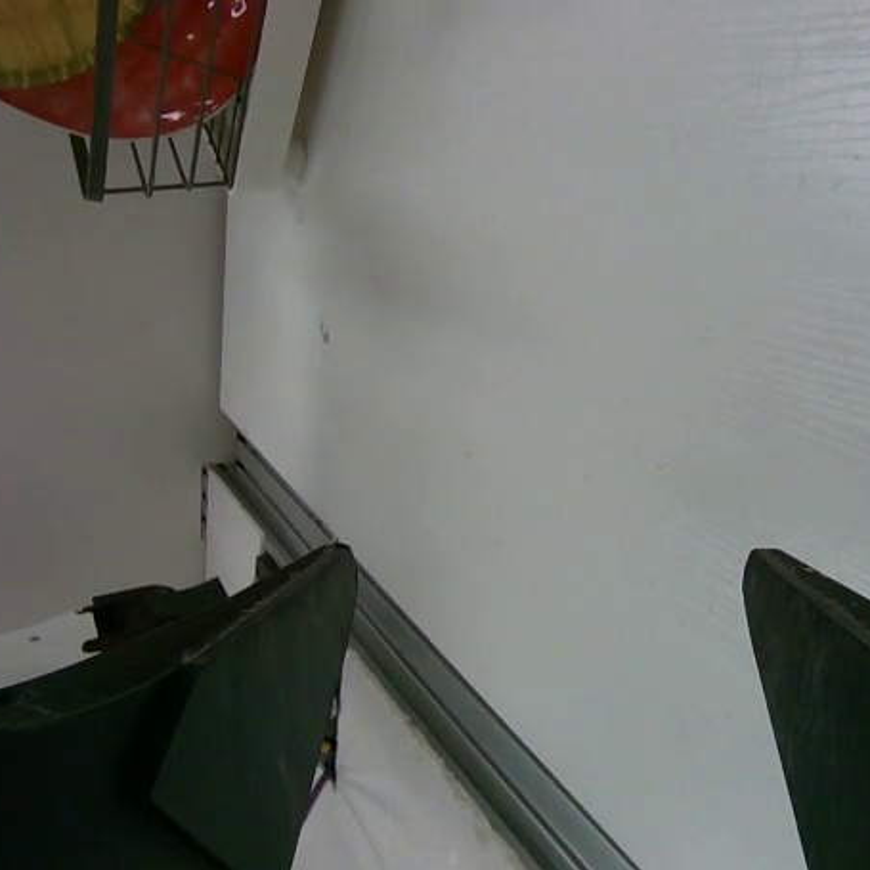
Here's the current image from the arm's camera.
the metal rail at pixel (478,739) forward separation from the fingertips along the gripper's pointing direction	2.8 inches
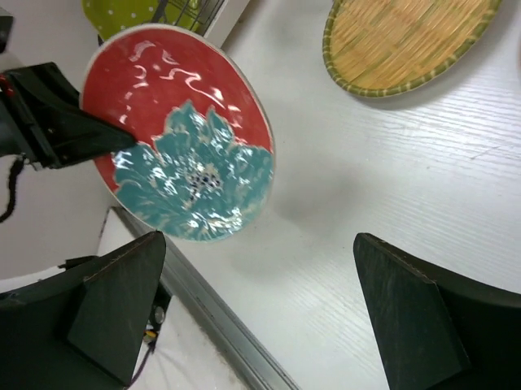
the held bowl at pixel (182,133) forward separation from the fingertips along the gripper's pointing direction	6.6 inches
